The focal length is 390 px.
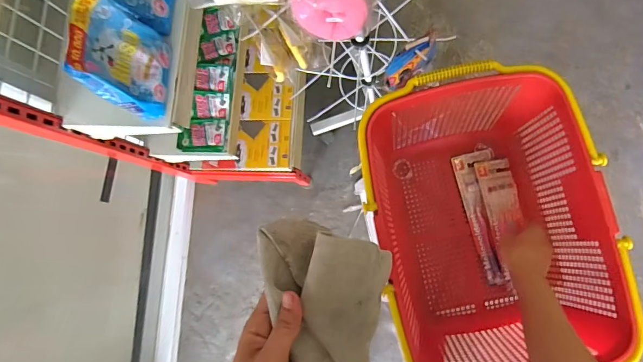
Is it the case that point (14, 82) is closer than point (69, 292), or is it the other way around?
point (14, 82)

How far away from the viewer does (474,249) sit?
2.223ft

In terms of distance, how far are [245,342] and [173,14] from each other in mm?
654

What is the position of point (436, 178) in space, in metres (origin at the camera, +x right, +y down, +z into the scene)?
(0.214, -0.005, 0.714)

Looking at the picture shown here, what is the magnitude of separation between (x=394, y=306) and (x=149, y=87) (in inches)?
21.32

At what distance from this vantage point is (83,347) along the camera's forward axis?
1.149 meters

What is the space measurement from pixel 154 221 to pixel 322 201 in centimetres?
58.4

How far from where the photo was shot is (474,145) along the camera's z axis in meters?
0.703

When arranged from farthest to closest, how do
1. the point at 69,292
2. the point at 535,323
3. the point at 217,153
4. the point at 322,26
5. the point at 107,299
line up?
the point at 107,299 → the point at 69,292 → the point at 217,153 → the point at 322,26 → the point at 535,323

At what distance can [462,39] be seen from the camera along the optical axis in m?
1.415

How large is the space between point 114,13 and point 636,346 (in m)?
0.858

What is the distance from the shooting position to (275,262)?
0.332m

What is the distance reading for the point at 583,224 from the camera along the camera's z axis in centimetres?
50.7

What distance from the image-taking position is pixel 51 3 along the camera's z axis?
79.6 centimetres

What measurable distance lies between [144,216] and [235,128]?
0.599 metres

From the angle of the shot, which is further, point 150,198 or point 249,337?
point 150,198

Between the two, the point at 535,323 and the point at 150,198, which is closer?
the point at 535,323

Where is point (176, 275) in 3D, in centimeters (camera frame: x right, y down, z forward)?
(-49.2, 32.6, 141.3)

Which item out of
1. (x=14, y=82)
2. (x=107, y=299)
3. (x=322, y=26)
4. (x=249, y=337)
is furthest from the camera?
(x=107, y=299)

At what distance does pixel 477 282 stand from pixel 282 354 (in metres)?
0.481

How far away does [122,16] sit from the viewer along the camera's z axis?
660 mm

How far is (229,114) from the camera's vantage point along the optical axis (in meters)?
1.002

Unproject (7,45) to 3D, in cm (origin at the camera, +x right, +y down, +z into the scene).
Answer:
(-52.4, -22.9, 71.3)
